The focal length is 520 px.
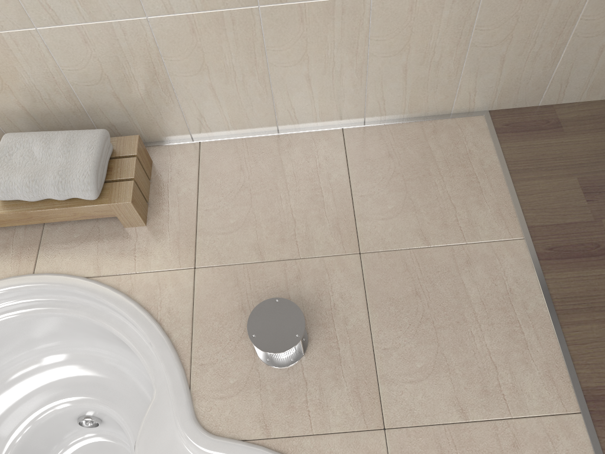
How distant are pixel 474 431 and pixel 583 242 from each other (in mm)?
659

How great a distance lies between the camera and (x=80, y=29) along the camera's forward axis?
1.43 metres

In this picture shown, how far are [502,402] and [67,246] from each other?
135 cm

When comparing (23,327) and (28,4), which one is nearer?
(28,4)

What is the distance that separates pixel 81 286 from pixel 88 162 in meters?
0.37

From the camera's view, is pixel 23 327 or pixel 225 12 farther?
pixel 23 327

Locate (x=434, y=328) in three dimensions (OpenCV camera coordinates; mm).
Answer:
(363, 278, 1440)

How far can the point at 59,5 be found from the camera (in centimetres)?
136

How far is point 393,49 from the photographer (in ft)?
5.12

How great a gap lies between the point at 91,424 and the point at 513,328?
148 centimetres

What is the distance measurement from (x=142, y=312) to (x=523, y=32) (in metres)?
1.38

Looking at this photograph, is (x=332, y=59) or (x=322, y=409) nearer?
(x=322, y=409)

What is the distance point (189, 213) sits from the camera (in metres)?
1.68

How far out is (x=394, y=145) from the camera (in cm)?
177

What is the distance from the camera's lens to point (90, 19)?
1.40 m

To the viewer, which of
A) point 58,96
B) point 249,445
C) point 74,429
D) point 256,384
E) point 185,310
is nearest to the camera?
point 249,445

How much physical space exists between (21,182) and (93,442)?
3.39ft

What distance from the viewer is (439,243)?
5.15 feet

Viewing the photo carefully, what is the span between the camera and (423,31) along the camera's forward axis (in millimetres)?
1509

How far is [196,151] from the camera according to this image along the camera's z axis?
1.81 m

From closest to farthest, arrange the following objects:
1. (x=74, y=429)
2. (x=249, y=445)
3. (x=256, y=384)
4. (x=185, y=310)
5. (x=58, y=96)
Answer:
(x=249, y=445) < (x=256, y=384) < (x=185, y=310) < (x=58, y=96) < (x=74, y=429)

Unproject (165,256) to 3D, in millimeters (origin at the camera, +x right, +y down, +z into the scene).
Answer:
(-421, 92, 1607)

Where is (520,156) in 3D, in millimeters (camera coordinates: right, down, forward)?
(711, -229, 1712)
